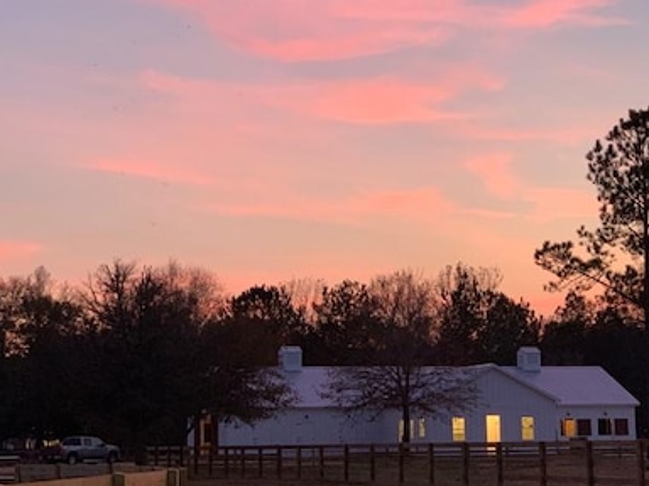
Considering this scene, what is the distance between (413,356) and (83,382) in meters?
21.0

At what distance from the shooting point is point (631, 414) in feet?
227

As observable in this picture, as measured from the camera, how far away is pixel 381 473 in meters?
41.2

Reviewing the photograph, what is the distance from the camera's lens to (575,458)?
47.2 metres

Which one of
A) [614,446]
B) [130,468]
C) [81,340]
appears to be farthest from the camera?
[81,340]

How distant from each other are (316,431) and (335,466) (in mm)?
19728

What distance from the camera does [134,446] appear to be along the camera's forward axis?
4504 centimetres

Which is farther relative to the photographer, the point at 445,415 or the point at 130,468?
the point at 445,415

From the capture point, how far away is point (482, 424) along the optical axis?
210 ft

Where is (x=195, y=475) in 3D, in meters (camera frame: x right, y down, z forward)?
(-4.48, 8.06, 43.62)

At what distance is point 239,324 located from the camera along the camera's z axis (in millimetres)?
59687

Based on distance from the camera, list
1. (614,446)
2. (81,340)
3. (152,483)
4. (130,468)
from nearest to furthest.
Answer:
(152,483)
(130,468)
(614,446)
(81,340)

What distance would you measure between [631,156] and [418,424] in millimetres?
19517

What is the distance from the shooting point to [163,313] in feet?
150

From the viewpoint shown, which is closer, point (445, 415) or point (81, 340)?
point (81, 340)

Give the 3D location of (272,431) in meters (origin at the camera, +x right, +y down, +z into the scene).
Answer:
(-2.69, 9.86, 65.56)

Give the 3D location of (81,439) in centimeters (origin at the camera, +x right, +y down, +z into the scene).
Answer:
(-1247, 1012, 6479)

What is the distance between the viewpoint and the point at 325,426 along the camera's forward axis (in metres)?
66.2

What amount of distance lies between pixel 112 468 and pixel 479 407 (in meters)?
37.4

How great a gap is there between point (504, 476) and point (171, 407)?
13945 mm

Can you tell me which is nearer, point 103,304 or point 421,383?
point 103,304

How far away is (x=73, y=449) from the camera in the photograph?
62003 mm

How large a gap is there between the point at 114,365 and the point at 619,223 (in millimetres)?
22076
